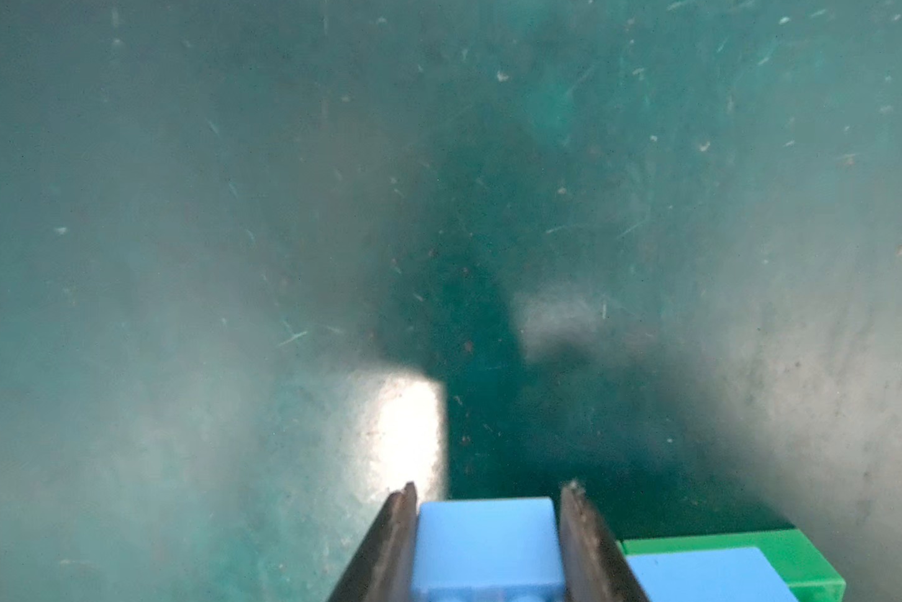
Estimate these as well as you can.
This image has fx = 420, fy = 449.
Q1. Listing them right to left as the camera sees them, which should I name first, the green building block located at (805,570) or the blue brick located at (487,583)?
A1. the green building block

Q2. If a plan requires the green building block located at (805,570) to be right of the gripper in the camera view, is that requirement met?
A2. yes

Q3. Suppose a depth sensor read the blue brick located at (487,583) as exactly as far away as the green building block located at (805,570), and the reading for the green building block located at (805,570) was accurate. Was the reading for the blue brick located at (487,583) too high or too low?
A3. too high

